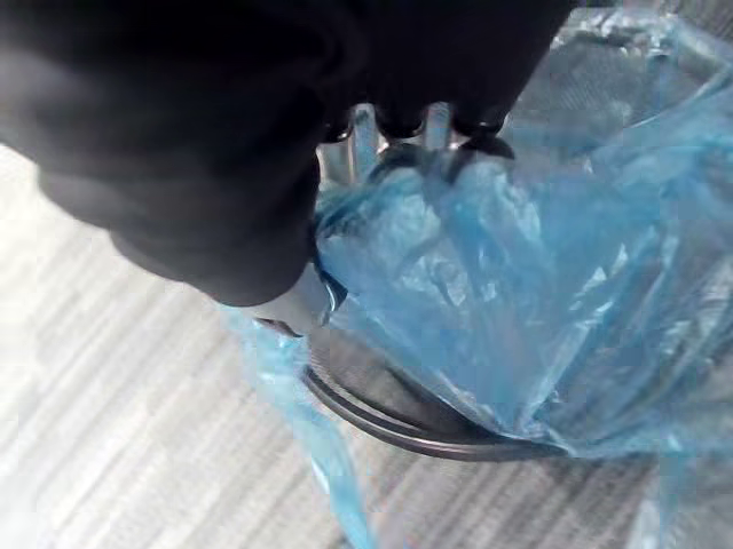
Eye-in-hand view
sensor-to-pixel (297, 257) distance (millimeters): 70
pixel (332, 361) depth (from camera) (millimeters): 153
camera depth of pixel (580, 105) (millimeters): 145
lens-to-pixel (617, 436) distance (millimeters): 119
pixel (638, 456)-pixel (308, 313) closer to camera: pixel (308, 313)
